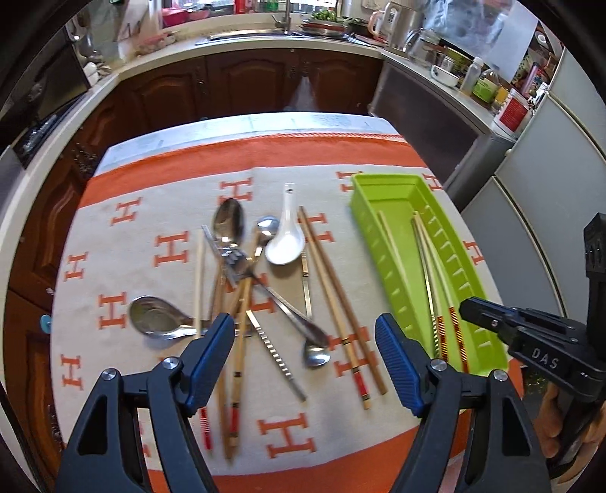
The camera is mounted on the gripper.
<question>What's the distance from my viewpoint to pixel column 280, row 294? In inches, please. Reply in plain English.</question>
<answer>Along the camera's viewing axis, pixel column 280, row 294 is 9.4 in out.</answer>
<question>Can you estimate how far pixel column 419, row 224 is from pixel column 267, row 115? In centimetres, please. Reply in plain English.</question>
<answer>Between pixel column 267, row 115 and pixel column 419, row 224, the distance is 36.3 cm.</answer>
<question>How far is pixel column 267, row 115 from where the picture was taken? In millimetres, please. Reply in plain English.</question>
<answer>Pixel column 267, row 115 sits 417 mm from the camera.</answer>
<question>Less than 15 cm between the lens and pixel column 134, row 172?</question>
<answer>no</answer>
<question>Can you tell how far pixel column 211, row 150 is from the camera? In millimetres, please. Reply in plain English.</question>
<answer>The z-distance from the camera to pixel column 211, row 150 is 340 mm.</answer>
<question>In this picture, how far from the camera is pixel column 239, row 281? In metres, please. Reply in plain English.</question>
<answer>The distance from the camera to pixel column 239, row 281 is 0.234 m.</answer>
